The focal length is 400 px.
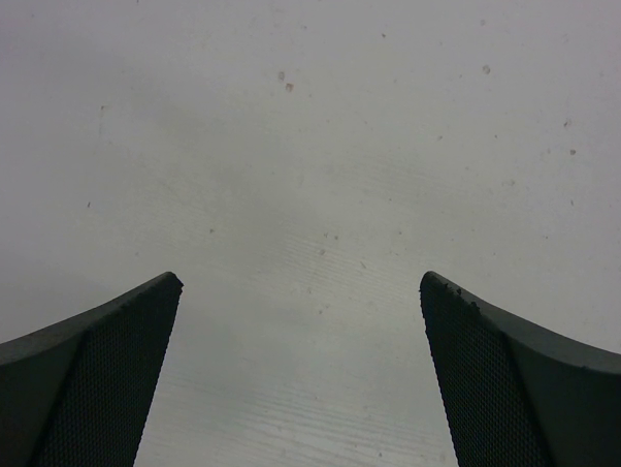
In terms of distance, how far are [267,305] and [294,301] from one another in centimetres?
2.0

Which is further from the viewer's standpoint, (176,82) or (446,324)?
(176,82)

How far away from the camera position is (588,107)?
14.50 inches

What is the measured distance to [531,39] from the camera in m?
0.371

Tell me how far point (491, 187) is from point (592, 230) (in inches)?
4.04

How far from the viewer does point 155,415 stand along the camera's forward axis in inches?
10.92

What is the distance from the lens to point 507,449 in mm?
80

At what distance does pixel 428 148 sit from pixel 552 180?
119 millimetres

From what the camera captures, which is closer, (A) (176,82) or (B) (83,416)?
(B) (83,416)

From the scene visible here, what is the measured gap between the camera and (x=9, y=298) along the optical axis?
276 millimetres

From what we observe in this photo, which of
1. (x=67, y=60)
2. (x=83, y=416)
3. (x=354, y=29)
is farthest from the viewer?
(x=354, y=29)

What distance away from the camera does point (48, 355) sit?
0.274 ft

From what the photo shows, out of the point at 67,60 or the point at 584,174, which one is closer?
the point at 67,60

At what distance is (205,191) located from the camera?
306 millimetres

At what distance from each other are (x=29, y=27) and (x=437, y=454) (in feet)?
1.470

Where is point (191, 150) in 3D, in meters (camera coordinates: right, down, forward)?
(-0.091, -0.064, 0.309)

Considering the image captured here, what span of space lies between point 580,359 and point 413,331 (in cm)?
25.2

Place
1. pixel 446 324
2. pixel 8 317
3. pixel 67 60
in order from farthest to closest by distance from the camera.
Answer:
1. pixel 67 60
2. pixel 8 317
3. pixel 446 324

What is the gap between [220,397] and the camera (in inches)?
11.23

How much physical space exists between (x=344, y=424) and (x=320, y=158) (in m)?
0.203

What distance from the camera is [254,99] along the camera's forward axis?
323 millimetres

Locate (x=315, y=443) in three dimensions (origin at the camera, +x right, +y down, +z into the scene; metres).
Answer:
(0.003, 0.153, 0.290)

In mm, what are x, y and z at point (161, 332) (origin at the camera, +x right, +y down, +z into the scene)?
(-51, 34, 139)
